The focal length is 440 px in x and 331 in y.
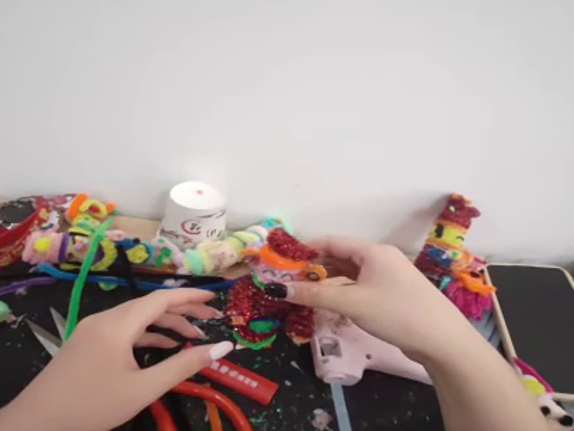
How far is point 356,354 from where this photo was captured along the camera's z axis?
0.34 m

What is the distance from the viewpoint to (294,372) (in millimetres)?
341

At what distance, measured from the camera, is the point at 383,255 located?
276 millimetres

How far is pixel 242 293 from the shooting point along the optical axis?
29.5cm

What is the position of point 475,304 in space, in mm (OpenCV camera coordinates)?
(171, 107, 420)

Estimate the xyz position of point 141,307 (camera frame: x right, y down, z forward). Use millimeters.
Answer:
(-88, 74, 268)

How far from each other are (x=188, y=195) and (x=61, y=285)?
14.2 cm

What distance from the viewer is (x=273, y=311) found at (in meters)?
0.31

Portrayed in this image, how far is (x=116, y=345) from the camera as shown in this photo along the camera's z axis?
0.820 ft

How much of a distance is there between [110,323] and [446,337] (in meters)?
0.19

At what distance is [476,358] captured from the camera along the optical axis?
0.24m

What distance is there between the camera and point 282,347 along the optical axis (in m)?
0.36

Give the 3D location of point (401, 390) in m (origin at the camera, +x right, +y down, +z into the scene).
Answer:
(0.086, 0.176, 0.351)

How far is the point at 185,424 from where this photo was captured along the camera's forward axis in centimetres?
29.4
